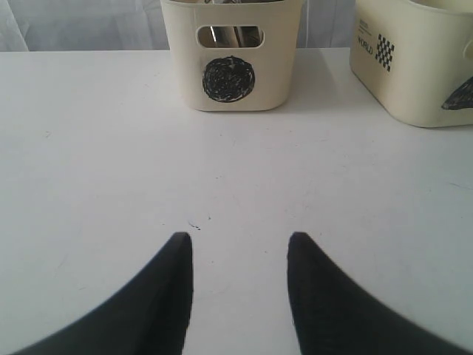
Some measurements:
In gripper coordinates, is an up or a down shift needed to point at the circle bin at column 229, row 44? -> up
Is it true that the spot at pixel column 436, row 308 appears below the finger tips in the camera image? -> yes
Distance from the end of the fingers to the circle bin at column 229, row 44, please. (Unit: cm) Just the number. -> 36.7
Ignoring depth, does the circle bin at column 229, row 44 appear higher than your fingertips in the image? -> yes
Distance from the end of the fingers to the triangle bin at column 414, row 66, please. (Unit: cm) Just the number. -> 38.3
